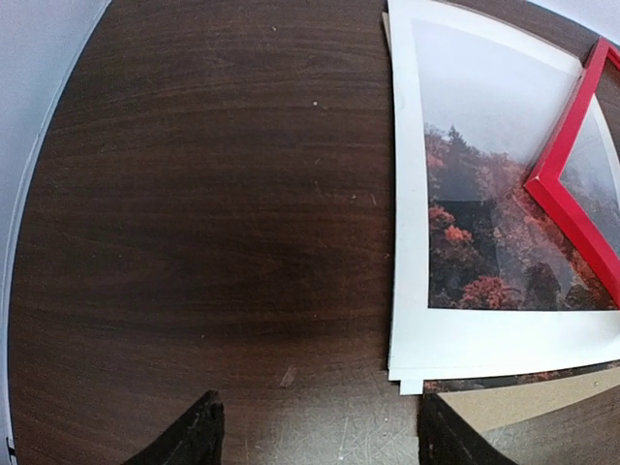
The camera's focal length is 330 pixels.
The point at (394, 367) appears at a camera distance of 20.6cm.
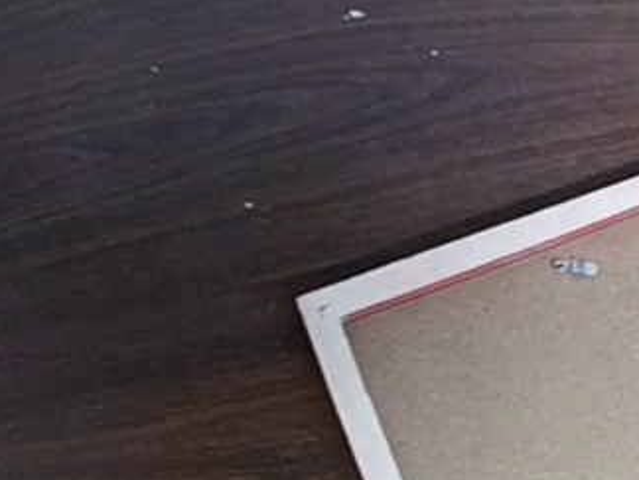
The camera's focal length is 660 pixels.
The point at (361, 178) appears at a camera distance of 35.1cm.
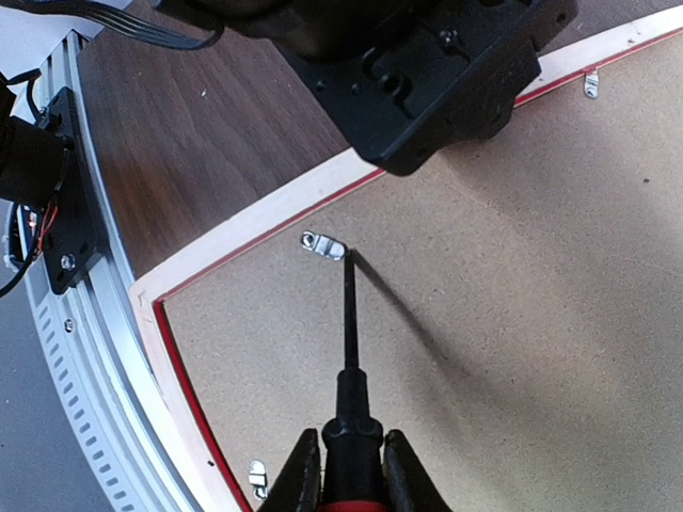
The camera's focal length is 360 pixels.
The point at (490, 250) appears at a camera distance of 15.1cm.
